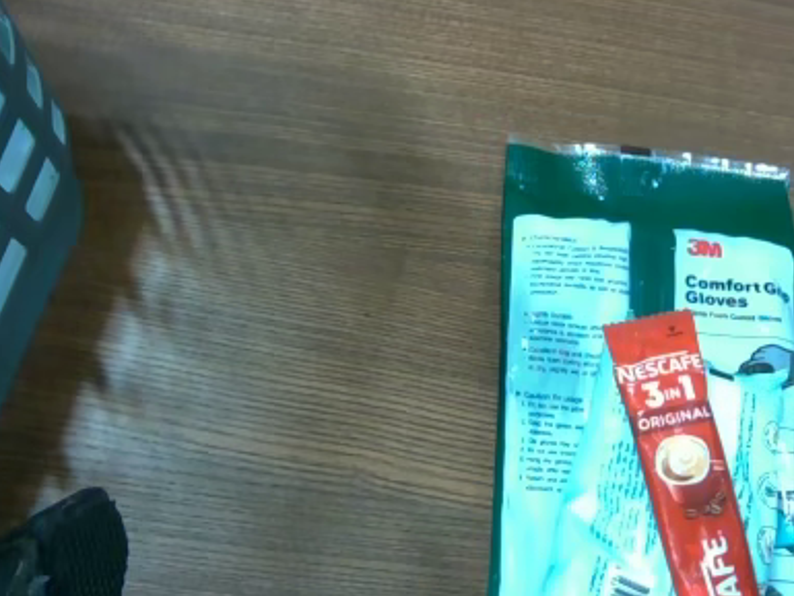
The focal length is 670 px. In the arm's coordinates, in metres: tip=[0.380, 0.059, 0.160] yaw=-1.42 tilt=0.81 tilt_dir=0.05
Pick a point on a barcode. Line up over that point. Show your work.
Barcode: at (630, 594)
Going straight down, the gripper lands at: (427, 529)
Offset right in the picture ≈ 0.067 m
Offset up in the picture ≈ -0.020 m
Picture right, in the arm's axes = (cos(yaw), sin(yaw)) = (cos(-1.42), sin(-1.42)) = (0.150, -0.989)
Picture up, in the arm's axes = (-sin(yaw), cos(yaw)) = (0.989, 0.150)
Move = offset right · picture right + offset up · picture up = 0.067 · (0.150, -0.989) + (-0.020) · (0.989, 0.150) = (-0.010, -0.069) m
Goal = tip + move = (0.380, 0.059) + (-0.010, -0.069) = (0.370, -0.010) m
Distance to move = √((-0.010)² + (-0.069)²) = 0.070 m
Lined up to begin with (within 0.02 m)? 0.070 ≥ 0.02, so no
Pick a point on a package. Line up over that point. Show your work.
Package: at (648, 234)
Going straight down, the gripper lands at: (427, 529)
Offset right in the picture ≈ 0.092 m
Offset up in the picture ≈ 0.122 m
Picture right, in the arm's axes = (cos(yaw), sin(yaw)) = (cos(-1.42), sin(-1.42)) = (0.150, -0.989)
Picture up, in the arm's axes = (-sin(yaw), cos(yaw)) = (0.989, 0.150)
Move = offset right · picture right + offset up · picture up = 0.092 · (0.150, -0.989) + 0.122 · (0.989, 0.150) = (0.134, -0.073) m
Goal = tip + move = (0.380, 0.059) + (0.134, -0.073) = (0.514, -0.014) m
Distance to move = √(0.134² + (-0.073)²) = 0.153 m
Lined up to begin with (within 0.02 m)? 0.153 ≥ 0.02, so no
